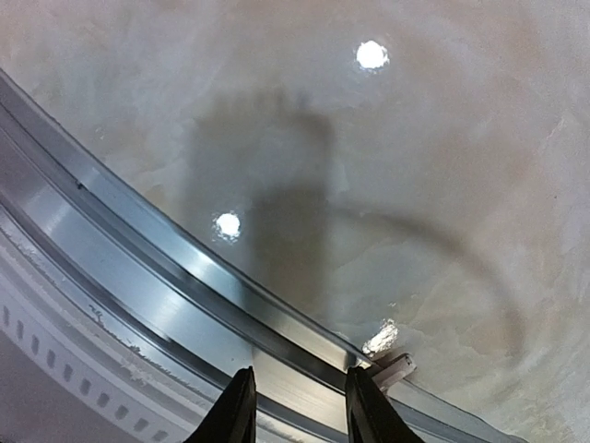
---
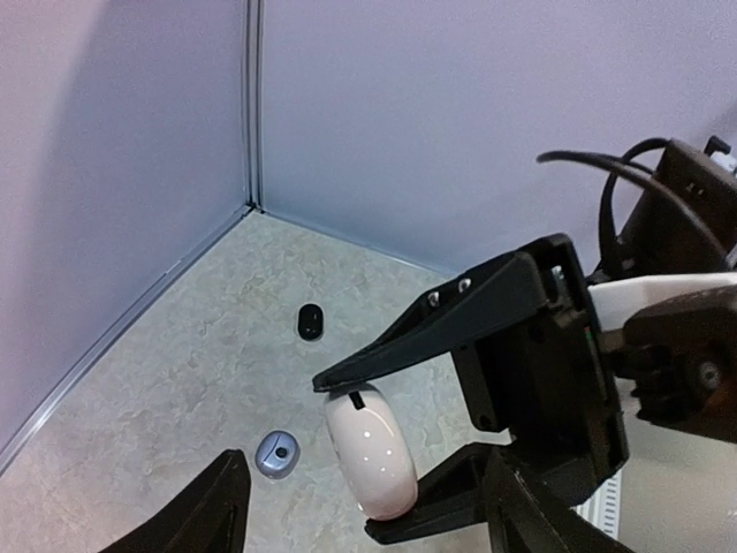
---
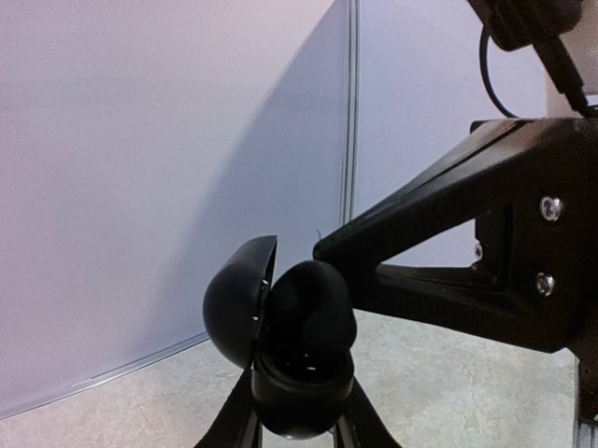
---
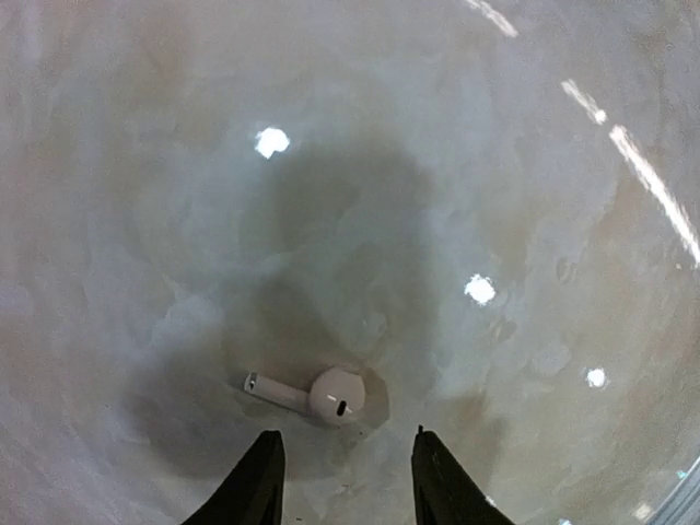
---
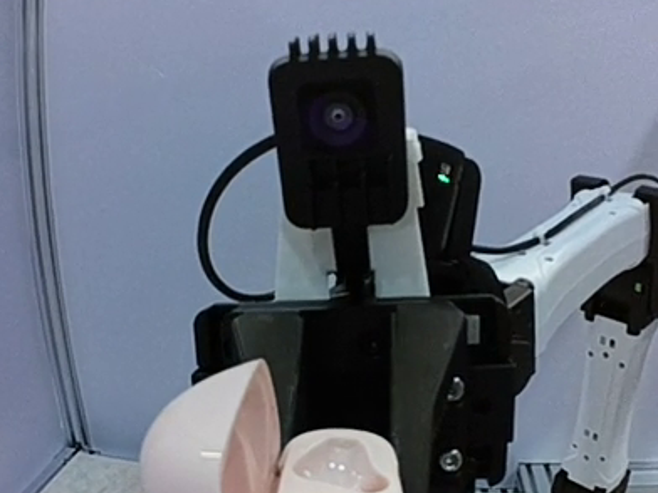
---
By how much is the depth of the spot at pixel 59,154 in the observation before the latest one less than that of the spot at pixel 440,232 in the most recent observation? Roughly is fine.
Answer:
16 centimetres
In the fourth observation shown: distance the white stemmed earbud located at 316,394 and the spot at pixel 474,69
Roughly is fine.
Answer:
about 10 centimetres
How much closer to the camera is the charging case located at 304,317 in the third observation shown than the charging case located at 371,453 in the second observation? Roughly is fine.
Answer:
4 centimetres
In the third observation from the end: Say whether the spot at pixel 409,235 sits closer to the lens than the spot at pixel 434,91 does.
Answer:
yep
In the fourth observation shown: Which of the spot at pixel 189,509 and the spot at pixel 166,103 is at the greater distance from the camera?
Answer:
the spot at pixel 189,509
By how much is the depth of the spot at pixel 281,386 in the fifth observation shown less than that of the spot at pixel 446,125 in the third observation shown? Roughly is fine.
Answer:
59 centimetres
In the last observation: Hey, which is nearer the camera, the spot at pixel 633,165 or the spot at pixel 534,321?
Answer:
the spot at pixel 534,321
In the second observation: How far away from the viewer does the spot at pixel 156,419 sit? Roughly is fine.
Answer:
about 47 centimetres
